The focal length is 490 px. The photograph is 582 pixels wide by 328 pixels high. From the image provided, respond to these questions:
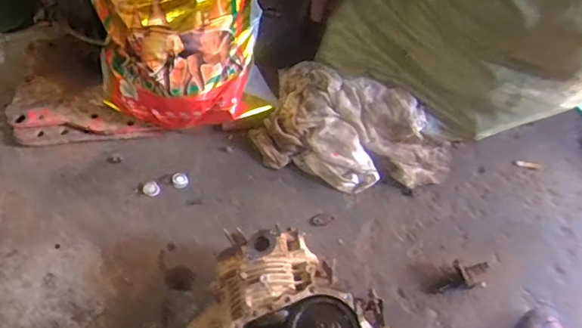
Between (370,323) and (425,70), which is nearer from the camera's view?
(370,323)

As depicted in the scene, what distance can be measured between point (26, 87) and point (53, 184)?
0.25 meters

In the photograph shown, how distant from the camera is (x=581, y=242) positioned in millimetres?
865

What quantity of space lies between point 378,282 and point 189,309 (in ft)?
1.08

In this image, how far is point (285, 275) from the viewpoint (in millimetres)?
709

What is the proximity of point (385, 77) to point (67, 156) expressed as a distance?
0.67m

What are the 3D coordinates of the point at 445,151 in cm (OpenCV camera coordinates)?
(29.9, -2.4, 94.8)

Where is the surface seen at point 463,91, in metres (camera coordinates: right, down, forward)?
(0.304, -0.127, 0.862)

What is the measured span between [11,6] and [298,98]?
74.4 cm

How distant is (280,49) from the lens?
3.938 feet

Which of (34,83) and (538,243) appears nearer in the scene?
(538,243)

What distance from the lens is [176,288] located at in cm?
86.0

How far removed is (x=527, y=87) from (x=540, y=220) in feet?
0.81

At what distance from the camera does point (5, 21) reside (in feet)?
3.81

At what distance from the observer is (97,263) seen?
0.88 metres

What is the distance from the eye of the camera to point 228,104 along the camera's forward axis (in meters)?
0.94

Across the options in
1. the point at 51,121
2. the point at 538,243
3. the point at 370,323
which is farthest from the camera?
the point at 51,121

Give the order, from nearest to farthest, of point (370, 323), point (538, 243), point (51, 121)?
1. point (370, 323)
2. point (538, 243)
3. point (51, 121)

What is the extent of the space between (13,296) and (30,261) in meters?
0.07

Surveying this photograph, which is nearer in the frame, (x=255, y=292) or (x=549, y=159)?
(x=255, y=292)

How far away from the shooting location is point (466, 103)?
873 millimetres

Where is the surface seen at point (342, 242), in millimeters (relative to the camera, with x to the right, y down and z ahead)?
(94, 144, 899)

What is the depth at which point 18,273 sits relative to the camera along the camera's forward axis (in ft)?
2.86
